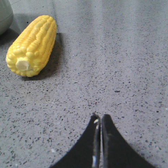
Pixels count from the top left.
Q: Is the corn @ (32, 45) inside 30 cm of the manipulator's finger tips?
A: Yes
